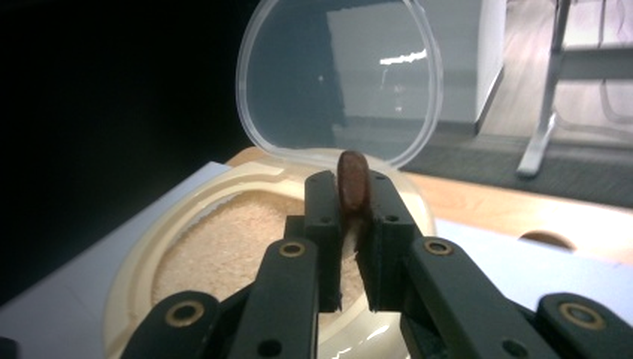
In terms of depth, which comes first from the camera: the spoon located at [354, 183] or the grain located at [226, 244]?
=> spoon
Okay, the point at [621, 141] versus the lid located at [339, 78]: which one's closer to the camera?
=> lid located at [339, 78]
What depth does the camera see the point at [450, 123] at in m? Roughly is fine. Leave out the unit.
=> 1.79
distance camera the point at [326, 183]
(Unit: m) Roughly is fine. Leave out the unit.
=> 0.10
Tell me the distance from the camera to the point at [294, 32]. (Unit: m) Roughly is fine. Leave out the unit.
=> 0.23
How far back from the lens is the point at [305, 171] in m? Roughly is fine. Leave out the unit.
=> 0.25
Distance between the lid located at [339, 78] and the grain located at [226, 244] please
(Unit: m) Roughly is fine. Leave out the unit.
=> 0.14
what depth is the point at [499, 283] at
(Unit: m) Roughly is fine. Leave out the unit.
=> 0.30
